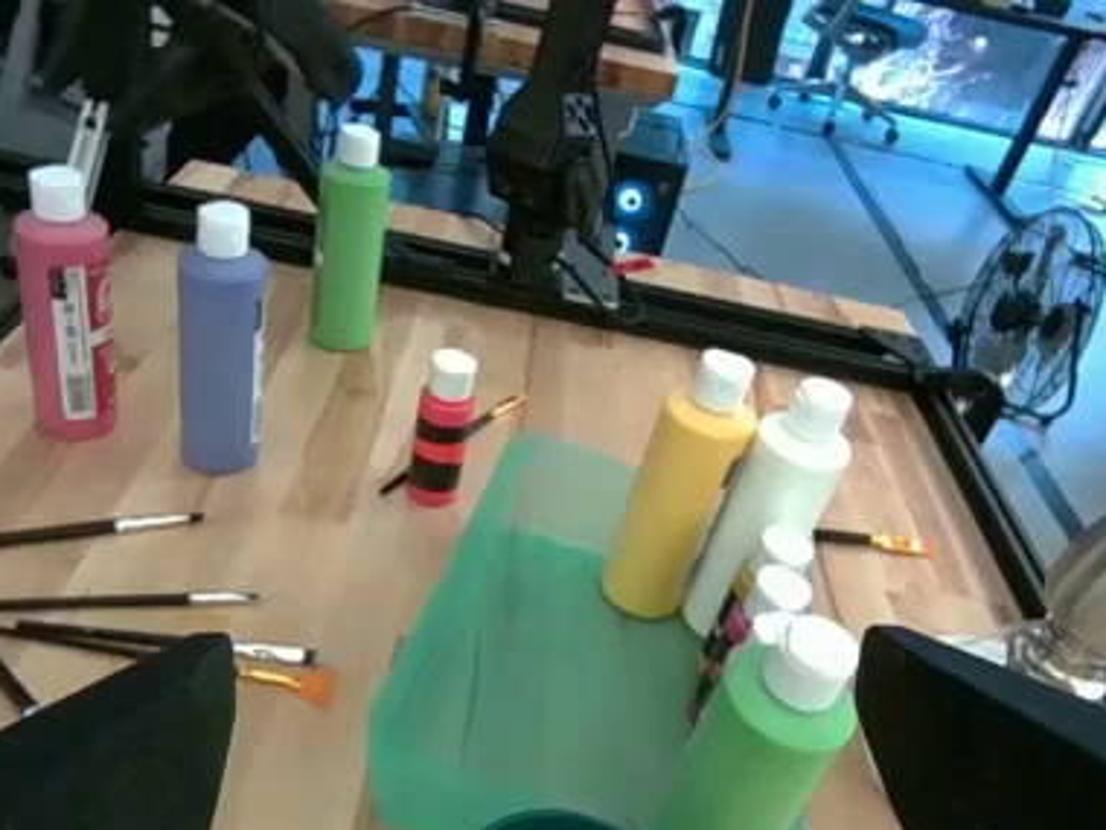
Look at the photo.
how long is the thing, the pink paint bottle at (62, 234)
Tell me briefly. around 161 mm
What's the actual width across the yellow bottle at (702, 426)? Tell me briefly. It measures about 42 mm.
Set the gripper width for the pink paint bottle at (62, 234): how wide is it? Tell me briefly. Best guess: 47 mm.
